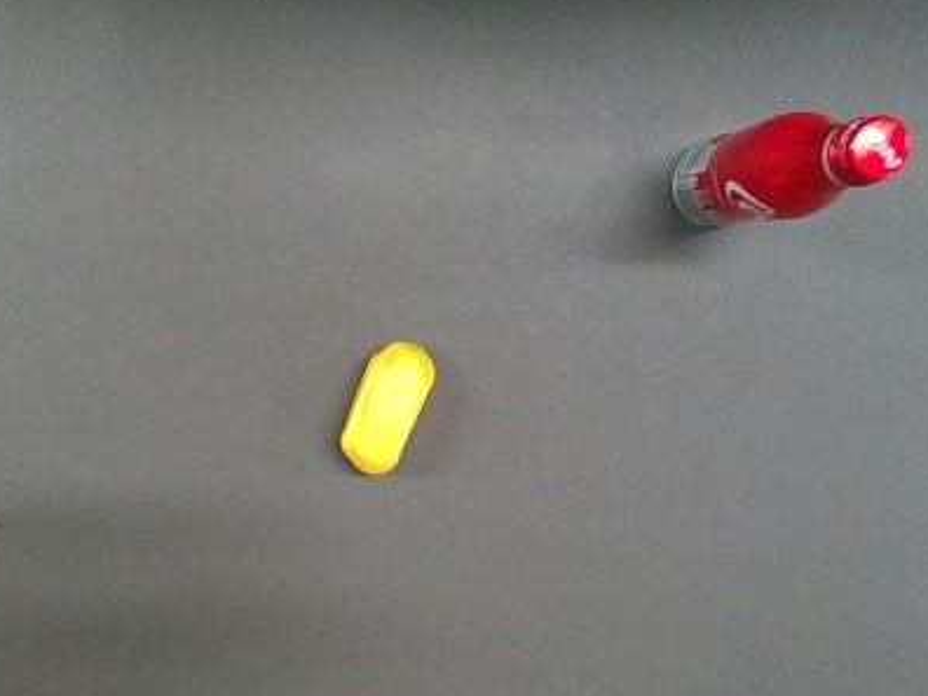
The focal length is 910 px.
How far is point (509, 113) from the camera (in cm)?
54.2
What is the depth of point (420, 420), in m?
0.581
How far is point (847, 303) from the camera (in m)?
0.566
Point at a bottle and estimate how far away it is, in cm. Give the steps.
Location: (781, 167)
Edge pixels: (776, 119), (808, 214)
Size in the image = sqrt((808 - 776)^2 + (214 - 119)^2) = 100 px
Physical size: about 5.0 cm
Distance from the camera = focal length * physical size / size in the image = 910 * 5.0 / 100 = 45.5 cm
